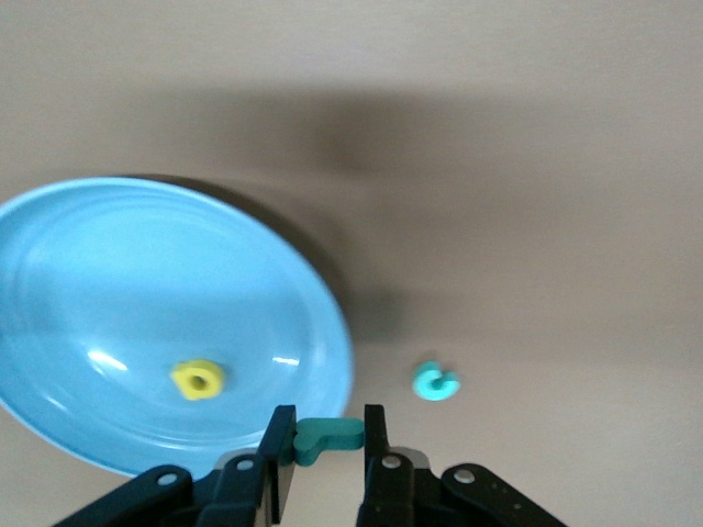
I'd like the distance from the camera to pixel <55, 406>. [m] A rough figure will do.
0.25
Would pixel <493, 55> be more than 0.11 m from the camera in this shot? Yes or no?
yes
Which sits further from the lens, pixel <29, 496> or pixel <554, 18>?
pixel <29, 496>
